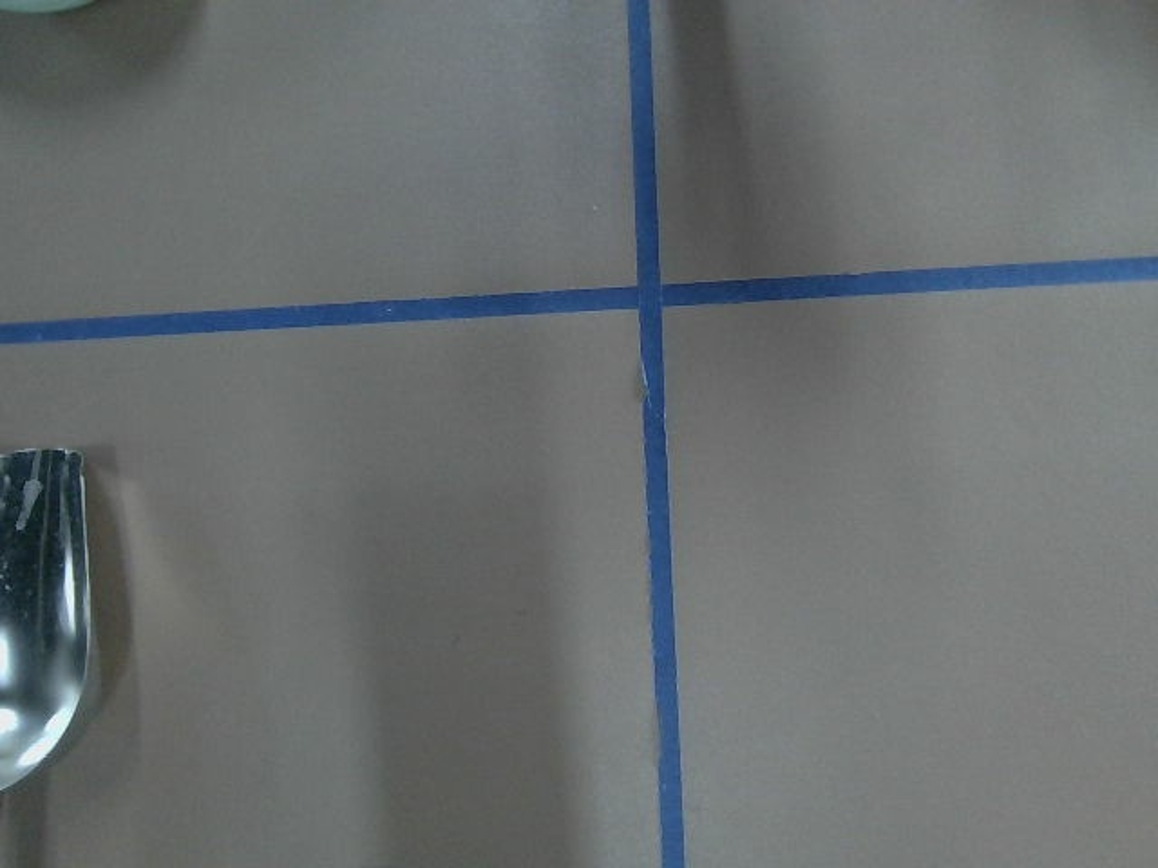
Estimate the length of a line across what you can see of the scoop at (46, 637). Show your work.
Real size ≈ 13.6 cm
Endpoints: (46, 451), (46, 758)
Size in the image = 758 - 451 = 307 px
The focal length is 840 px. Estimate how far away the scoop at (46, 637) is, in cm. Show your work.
Depth = focal length · real size / size in the image = 840 · 13.6 / 307 = 37.2 cm
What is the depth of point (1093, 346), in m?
0.357
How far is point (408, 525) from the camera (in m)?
0.378
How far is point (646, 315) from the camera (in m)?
0.372
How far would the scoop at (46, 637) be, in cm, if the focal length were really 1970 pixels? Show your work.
Depth = focal length · real size / size in the image = 1970 · 13.6 / 307 = 87.3 cm
